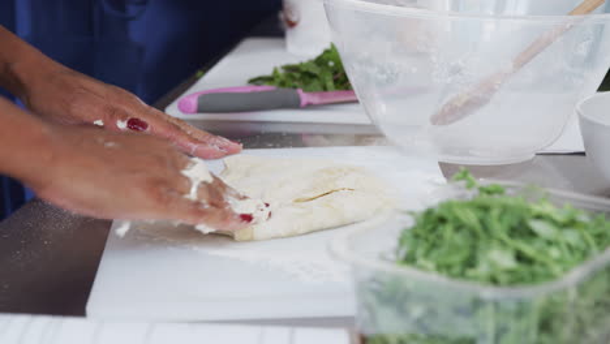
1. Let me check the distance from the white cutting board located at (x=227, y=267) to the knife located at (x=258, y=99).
38.7 cm
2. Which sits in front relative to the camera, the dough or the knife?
the dough
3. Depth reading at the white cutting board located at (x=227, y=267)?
88.9 cm
